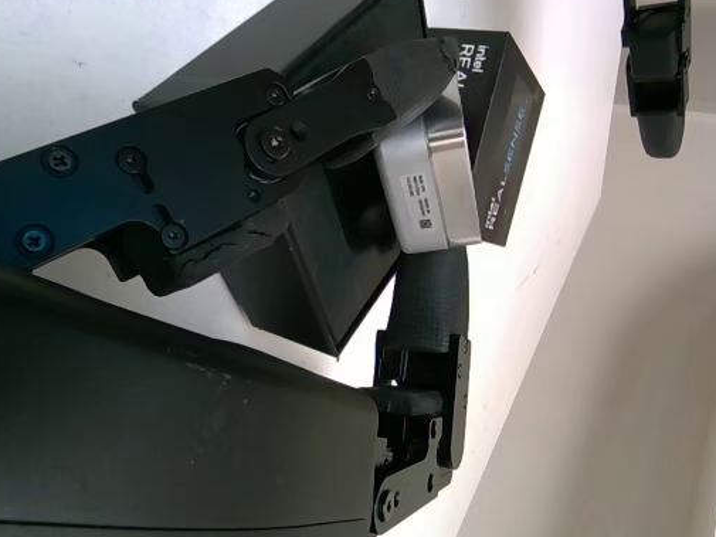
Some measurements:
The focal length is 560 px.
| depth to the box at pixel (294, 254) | 15 cm |
